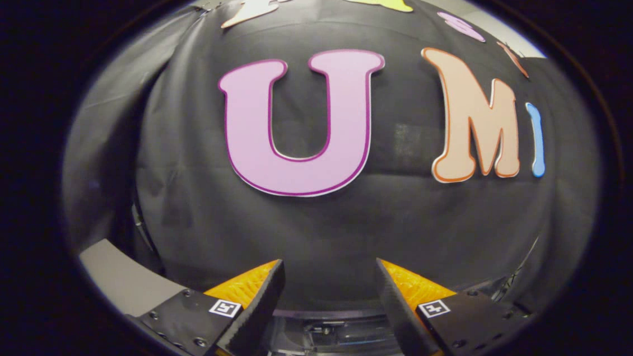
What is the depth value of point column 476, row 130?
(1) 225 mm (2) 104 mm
(1) 225 mm
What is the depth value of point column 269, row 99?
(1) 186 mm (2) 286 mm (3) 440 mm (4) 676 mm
(2) 286 mm
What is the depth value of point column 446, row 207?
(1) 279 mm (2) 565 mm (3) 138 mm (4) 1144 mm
(1) 279 mm
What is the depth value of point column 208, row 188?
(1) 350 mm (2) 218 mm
(1) 350 mm
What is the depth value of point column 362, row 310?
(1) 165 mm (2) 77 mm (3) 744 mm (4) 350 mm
(4) 350 mm
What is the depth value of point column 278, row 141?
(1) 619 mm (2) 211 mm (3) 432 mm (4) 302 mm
(4) 302 mm
